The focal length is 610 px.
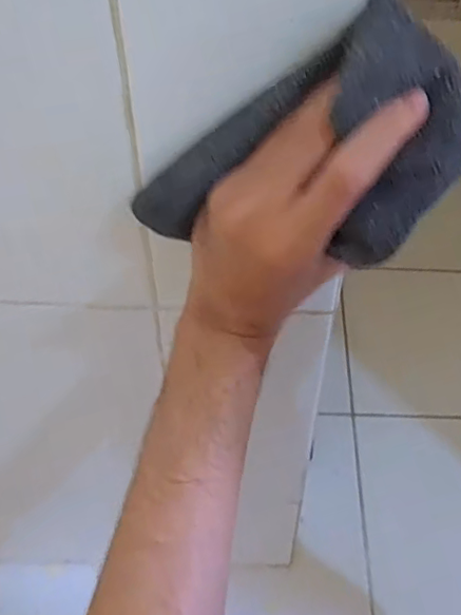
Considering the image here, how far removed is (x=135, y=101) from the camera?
28.3 cm

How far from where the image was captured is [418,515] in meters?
0.758

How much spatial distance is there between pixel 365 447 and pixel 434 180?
0.645 meters

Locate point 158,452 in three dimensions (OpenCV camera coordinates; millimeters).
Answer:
(-34, 70, 310)

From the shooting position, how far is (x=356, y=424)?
86.4 cm

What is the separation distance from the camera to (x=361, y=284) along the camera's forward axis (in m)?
1.038

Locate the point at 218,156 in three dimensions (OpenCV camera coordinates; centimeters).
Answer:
(-0.5, -7.0, 28.1)

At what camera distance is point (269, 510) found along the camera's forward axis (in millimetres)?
779

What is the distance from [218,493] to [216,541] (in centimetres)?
2.2

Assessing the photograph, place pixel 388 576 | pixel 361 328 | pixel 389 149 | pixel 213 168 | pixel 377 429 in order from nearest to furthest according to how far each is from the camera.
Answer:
pixel 389 149 → pixel 213 168 → pixel 388 576 → pixel 377 429 → pixel 361 328

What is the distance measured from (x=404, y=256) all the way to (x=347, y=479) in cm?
38.5

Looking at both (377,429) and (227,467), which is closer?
(227,467)

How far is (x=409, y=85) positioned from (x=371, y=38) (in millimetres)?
25

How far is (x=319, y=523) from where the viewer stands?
31.00 inches

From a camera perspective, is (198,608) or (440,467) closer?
(198,608)

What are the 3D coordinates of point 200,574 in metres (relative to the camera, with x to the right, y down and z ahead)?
(-0.013, 0.121, 0.293)

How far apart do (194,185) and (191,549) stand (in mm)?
168

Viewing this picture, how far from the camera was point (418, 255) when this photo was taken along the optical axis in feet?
3.242

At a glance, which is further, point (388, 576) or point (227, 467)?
point (388, 576)

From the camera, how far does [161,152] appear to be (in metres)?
0.296

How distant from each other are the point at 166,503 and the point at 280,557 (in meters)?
0.518

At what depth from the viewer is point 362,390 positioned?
2.948ft

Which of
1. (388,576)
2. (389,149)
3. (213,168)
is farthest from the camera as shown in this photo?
(388,576)
